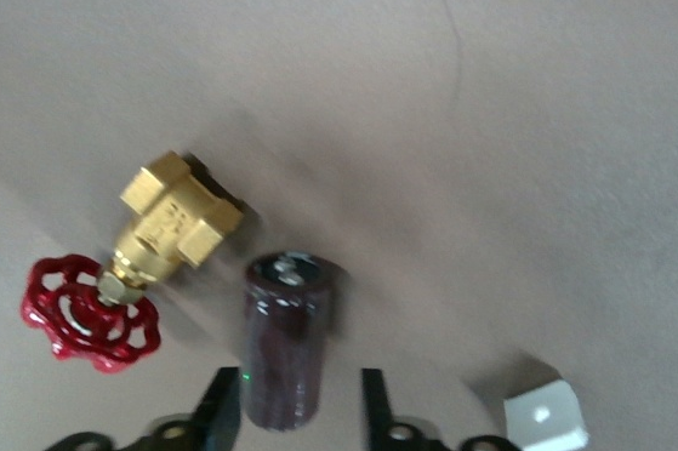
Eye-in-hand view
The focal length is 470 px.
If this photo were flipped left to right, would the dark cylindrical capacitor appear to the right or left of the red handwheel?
Left.
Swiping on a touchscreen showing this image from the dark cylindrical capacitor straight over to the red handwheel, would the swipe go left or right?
Left.
